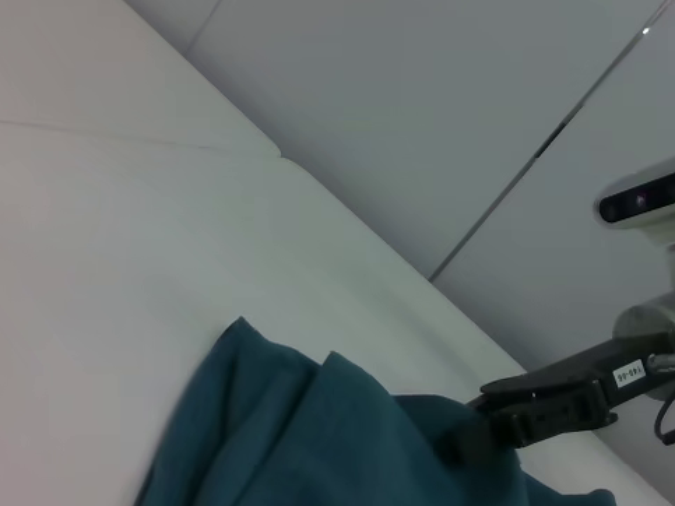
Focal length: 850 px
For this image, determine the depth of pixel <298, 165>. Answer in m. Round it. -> Approximately 0.95 m.
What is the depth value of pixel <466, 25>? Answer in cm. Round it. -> It's about 86 cm away.
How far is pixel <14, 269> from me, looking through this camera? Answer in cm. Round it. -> About 41 cm from the camera.
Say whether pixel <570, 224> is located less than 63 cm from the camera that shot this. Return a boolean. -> false
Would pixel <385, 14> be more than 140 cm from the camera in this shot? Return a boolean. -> false
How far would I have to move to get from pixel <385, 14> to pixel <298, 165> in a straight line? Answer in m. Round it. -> I'd say 0.19 m.
